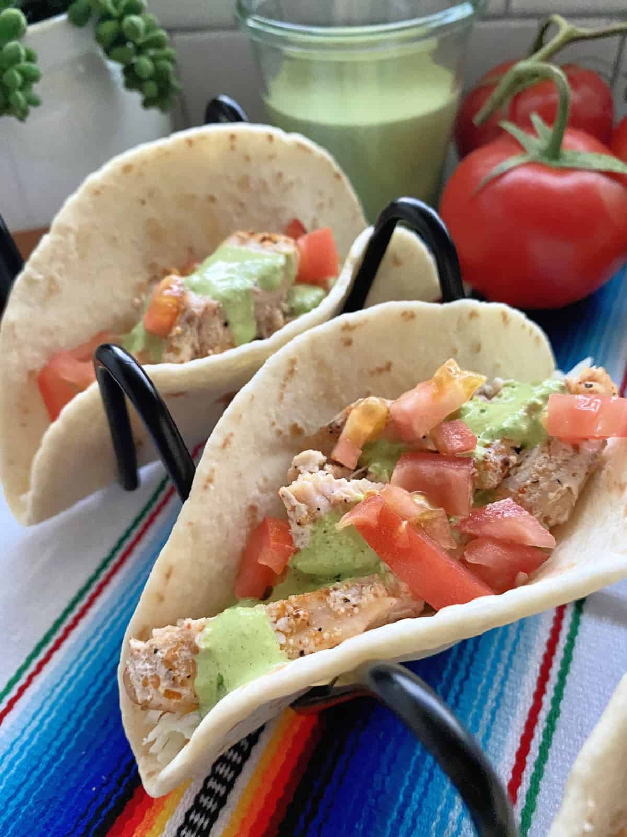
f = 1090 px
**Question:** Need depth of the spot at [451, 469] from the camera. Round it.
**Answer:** 25 cm

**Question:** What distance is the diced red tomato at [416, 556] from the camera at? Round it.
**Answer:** 24 cm

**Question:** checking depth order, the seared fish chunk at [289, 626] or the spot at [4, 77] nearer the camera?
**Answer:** the seared fish chunk at [289, 626]

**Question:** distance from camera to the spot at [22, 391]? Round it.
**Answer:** 32 cm

